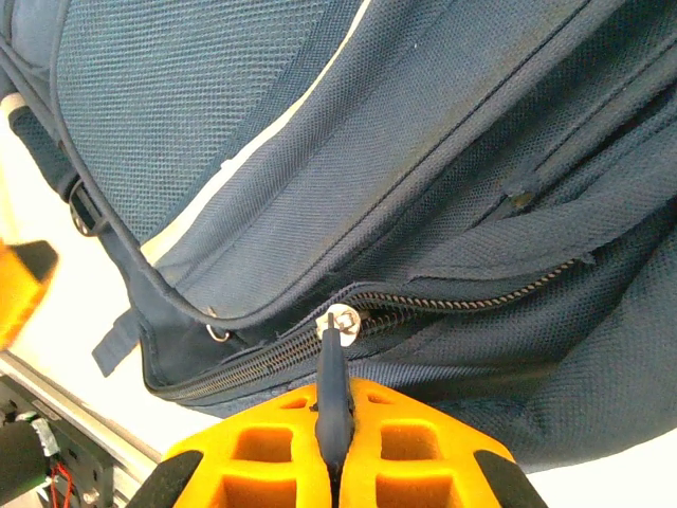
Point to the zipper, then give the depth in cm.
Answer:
(476, 290), 9.9 cm

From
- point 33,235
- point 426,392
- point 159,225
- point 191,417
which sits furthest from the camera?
point 33,235

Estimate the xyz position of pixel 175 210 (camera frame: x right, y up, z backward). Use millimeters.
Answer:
(-62, 16, -160)

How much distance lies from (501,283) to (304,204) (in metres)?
0.062

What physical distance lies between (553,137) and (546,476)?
0.139m

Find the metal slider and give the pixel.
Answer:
(339, 321)

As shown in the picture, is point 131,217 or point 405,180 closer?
point 405,180

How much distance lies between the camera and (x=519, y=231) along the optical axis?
3.73 inches

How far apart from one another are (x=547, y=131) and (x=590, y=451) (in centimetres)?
7.2

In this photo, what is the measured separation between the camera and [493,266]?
9.7 centimetres

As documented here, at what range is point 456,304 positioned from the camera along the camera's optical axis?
0.333 feet

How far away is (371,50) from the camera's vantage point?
0.368 ft

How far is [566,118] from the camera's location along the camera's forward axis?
9.3 centimetres

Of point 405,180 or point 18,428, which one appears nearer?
point 405,180

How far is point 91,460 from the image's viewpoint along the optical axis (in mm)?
348

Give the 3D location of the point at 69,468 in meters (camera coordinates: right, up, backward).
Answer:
(-0.240, -0.195, -0.372)

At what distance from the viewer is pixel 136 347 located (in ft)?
0.993

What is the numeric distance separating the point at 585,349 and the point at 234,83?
0.412 ft

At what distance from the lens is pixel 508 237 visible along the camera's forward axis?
9.6cm
